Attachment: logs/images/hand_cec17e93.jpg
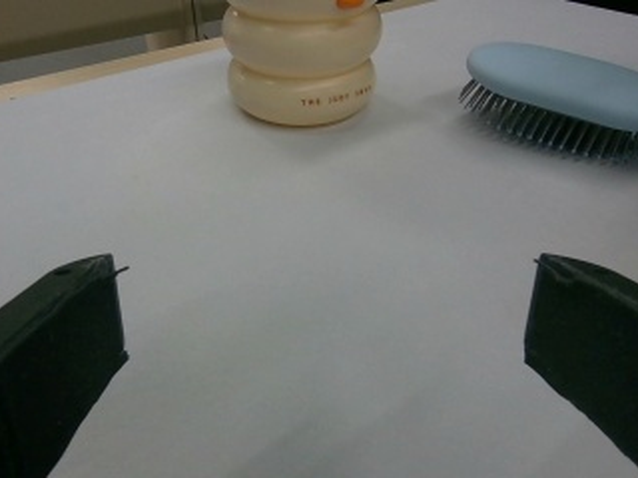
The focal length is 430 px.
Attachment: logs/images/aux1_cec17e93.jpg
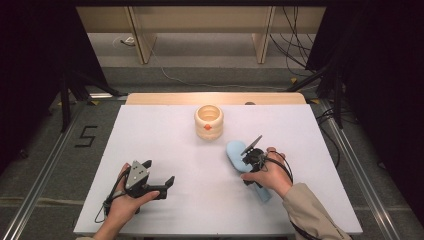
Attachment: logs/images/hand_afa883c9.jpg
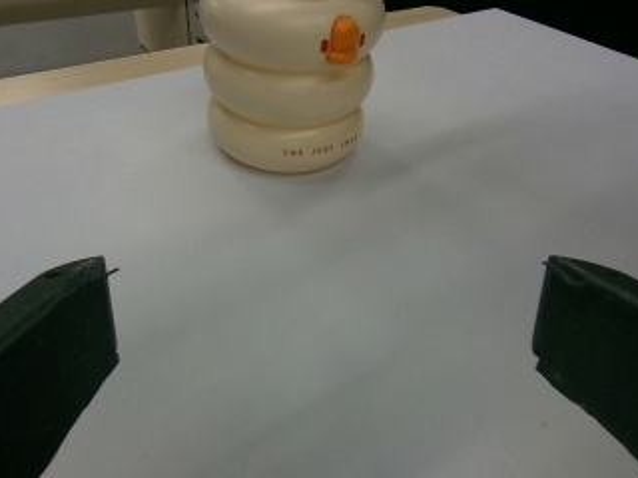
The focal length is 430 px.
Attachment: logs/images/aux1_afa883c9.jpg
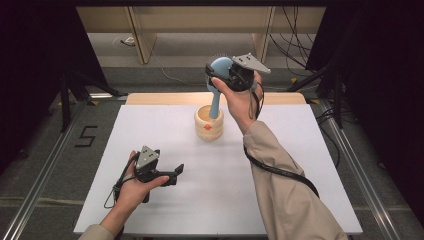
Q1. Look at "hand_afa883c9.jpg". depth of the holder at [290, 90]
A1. Around 232 millimetres.

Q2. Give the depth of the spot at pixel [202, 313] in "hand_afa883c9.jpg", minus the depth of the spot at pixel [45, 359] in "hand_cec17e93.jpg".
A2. 130 millimetres.

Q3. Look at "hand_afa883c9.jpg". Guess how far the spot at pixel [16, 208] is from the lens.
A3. Around 227 millimetres.

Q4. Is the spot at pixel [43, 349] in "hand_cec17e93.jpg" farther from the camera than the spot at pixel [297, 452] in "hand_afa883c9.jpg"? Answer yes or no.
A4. No.

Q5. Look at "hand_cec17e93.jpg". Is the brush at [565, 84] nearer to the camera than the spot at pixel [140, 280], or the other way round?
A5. The spot at pixel [140, 280].

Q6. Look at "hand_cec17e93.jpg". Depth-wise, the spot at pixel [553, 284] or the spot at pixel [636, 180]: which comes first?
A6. The spot at pixel [553, 284].

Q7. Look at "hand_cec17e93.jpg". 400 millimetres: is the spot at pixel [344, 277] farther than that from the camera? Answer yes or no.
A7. No.

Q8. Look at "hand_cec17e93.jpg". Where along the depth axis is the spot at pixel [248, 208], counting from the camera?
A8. Around 225 millimetres.

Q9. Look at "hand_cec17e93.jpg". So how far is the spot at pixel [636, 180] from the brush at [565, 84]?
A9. Around 68 millimetres.

